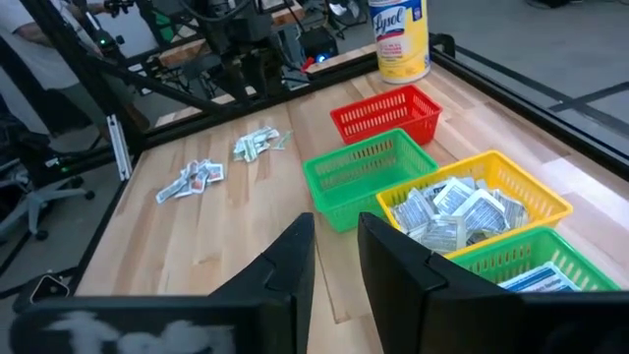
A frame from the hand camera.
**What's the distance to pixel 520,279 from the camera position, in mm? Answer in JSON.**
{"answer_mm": 279}

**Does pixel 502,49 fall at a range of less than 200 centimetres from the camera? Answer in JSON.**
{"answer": false}

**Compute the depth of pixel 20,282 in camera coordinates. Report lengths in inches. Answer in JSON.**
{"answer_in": 74.4}

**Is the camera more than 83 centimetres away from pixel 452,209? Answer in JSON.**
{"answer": false}

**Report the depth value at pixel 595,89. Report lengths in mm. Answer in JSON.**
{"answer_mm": 1875}

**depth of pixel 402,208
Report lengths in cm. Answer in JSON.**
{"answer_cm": 36.0}

